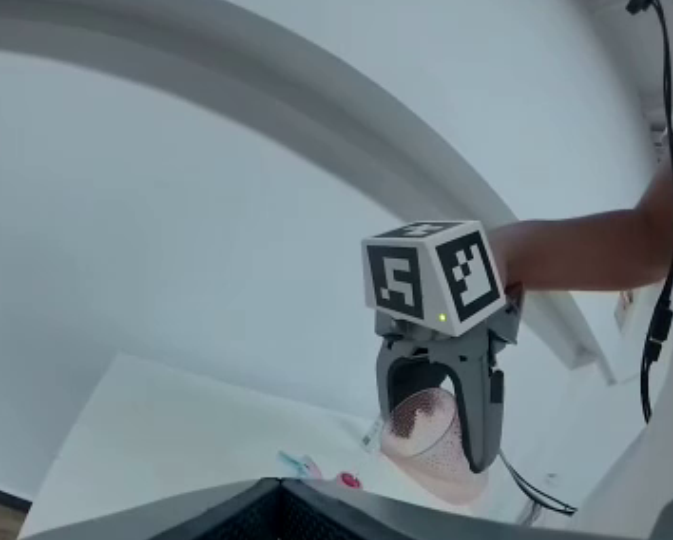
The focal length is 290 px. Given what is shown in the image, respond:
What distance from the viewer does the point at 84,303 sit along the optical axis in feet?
1.61

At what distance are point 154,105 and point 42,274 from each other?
0.46 m

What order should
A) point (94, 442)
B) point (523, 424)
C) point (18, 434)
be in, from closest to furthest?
point (94, 442)
point (18, 434)
point (523, 424)

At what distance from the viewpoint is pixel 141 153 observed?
0.54m

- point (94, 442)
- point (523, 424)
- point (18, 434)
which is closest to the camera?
point (94, 442)

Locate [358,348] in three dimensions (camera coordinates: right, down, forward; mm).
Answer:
(66, 220, 795)

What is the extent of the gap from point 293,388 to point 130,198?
0.62 meters

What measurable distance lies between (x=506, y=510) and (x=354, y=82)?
95.48 inches

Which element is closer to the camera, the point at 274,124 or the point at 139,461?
the point at 139,461

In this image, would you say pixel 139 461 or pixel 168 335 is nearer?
pixel 139 461

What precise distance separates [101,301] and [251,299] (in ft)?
1.16

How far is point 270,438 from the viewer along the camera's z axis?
470mm

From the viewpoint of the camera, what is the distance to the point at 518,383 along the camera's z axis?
3.951 feet

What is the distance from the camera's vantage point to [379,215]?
785 mm

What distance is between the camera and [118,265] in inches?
20.69

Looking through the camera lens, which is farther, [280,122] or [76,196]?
[280,122]

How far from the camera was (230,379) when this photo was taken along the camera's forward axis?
64.7cm

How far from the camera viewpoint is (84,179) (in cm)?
48.6

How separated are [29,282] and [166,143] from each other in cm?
44.9

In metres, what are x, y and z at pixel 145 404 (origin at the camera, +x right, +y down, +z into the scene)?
(-0.320, 0.217, 0.376)

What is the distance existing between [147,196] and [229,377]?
473 millimetres

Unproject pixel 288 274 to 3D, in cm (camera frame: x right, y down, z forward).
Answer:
(-11.6, 1.0, 69.2)

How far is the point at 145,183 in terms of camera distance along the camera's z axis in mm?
545
